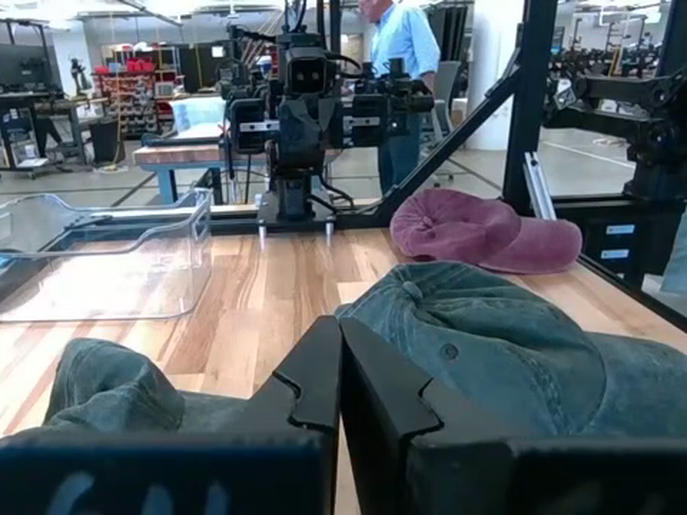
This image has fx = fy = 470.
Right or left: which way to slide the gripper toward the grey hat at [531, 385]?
right

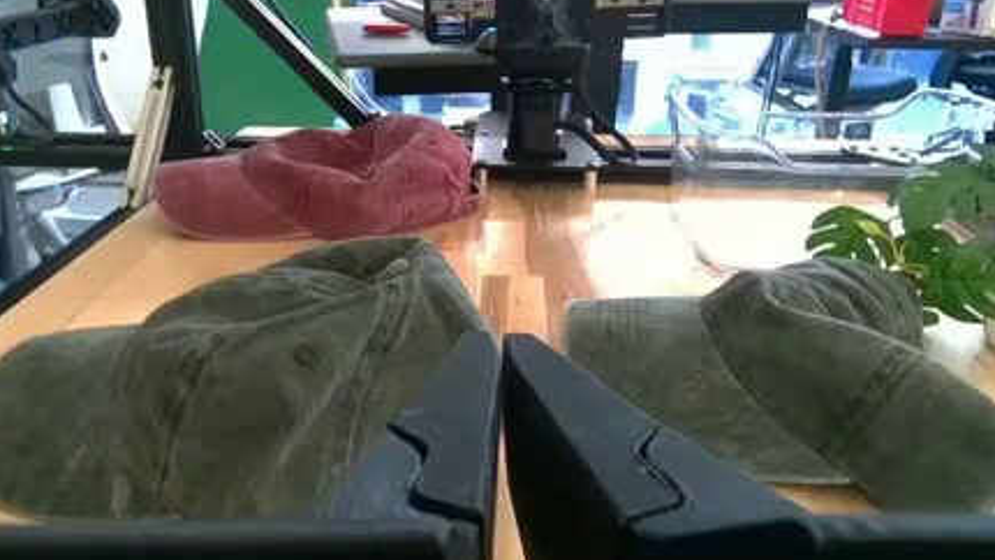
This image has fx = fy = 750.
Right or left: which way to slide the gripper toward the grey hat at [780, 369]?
right

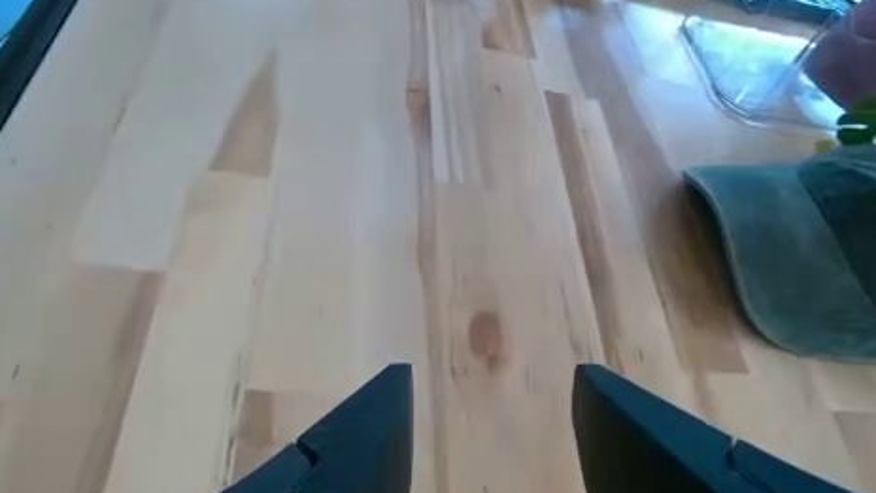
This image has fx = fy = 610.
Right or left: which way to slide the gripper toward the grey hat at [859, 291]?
right

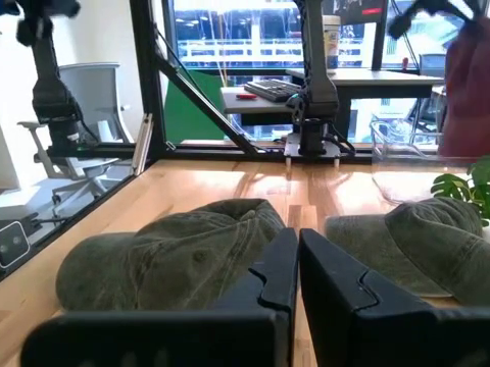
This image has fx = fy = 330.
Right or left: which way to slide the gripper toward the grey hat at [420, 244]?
right

